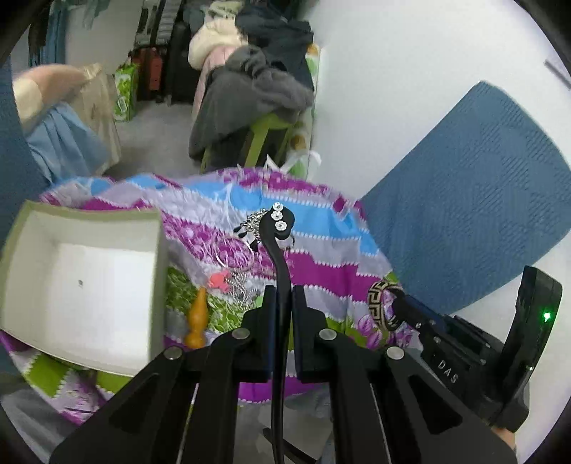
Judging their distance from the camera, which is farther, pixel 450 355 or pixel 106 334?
pixel 106 334

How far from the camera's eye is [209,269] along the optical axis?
0.32m

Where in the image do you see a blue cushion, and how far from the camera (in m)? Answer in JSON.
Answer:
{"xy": [464, 214], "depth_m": 0.308}

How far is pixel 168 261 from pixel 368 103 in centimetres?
68.2

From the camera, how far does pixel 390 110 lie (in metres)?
0.49

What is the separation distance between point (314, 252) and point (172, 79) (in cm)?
143.8

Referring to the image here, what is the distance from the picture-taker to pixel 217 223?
354 millimetres

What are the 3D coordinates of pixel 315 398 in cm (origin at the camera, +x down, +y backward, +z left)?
(30.4, -32.4, -6.0)

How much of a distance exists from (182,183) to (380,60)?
692mm

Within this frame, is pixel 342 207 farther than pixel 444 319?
Yes

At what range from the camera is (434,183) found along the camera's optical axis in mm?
362

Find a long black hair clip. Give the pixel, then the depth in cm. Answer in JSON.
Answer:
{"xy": [278, 250], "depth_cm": 13.0}

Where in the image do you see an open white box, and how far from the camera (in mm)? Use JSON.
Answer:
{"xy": [100, 285], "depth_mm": 231}

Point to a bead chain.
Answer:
(242, 290)

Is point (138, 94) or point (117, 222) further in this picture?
point (138, 94)

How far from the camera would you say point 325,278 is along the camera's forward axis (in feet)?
1.27

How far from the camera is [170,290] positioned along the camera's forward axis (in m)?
0.27

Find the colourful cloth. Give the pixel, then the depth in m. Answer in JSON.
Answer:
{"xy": [320, 263], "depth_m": 0.410}

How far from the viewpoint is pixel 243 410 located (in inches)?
20.11

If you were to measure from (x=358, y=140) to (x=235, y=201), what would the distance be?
46.6 centimetres

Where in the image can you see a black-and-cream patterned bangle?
(377, 307)

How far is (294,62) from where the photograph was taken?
71.3 cm

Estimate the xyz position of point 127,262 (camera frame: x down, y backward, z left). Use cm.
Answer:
(4.0, -26.6, 23.1)
